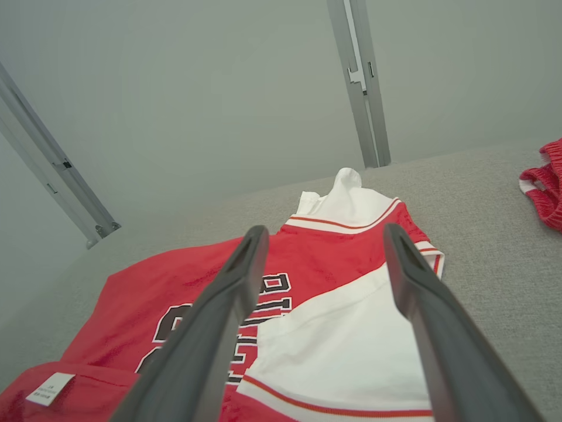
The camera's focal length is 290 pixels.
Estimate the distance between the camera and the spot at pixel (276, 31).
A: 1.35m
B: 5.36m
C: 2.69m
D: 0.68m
D
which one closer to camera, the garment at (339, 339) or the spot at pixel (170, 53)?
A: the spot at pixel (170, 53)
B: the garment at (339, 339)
B
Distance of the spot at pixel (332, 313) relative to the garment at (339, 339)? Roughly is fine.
0.02m
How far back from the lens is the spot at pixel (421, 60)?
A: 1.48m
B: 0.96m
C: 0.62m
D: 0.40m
C
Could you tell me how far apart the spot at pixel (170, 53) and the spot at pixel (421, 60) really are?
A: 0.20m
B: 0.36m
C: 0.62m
C
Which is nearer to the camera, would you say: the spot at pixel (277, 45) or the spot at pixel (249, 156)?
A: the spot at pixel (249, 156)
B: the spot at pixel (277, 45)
B
